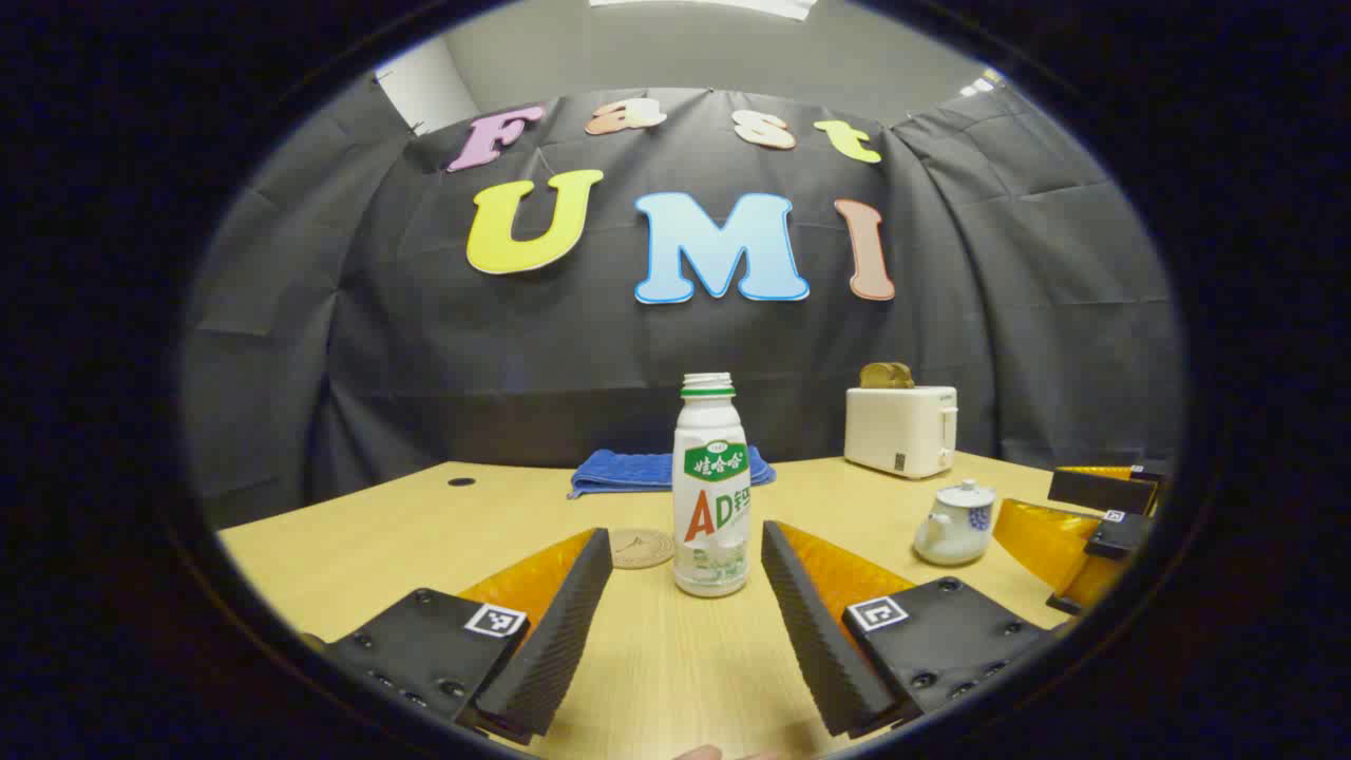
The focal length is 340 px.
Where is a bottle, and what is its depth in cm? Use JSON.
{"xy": [710, 455], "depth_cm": 23.4}
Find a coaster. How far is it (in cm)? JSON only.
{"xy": [640, 547], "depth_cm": 35.4}
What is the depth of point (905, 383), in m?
0.545
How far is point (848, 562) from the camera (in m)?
0.101
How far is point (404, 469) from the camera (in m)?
0.686
